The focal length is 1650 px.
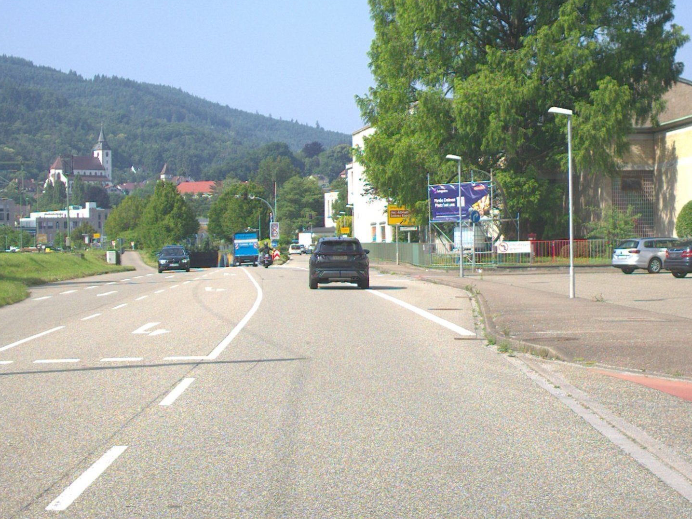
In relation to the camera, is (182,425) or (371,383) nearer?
(182,425)

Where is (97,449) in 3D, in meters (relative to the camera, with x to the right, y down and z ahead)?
(-1.83, 1.39, 12.14)

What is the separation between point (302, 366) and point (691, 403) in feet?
19.3

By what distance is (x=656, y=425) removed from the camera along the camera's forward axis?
1368 cm

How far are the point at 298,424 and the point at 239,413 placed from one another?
3.32 feet

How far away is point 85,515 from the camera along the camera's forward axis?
9.23 metres

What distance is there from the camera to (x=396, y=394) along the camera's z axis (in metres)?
16.4

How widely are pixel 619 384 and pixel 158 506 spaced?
8.57 metres

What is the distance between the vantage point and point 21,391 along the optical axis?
17070 mm

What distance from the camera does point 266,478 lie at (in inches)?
422

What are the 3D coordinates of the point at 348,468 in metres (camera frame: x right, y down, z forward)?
(0.02, 1.41, 11.19)

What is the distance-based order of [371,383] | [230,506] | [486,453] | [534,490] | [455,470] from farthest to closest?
[371,383]
[486,453]
[455,470]
[534,490]
[230,506]

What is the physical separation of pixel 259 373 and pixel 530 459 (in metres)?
7.76

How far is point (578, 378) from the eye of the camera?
18.3 m

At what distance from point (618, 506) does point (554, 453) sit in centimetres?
238

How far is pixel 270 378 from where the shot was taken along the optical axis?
1839 cm

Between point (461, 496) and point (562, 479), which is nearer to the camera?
point (461, 496)

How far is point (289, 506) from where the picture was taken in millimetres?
9529

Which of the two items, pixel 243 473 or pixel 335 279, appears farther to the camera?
pixel 335 279

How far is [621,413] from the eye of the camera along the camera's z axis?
48.2 feet

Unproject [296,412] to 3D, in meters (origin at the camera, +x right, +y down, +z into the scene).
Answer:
(-0.44, 1.36, 14.76)

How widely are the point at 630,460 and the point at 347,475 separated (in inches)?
83.9

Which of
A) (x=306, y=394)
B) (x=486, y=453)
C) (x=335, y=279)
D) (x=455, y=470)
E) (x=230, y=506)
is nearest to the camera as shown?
(x=230, y=506)
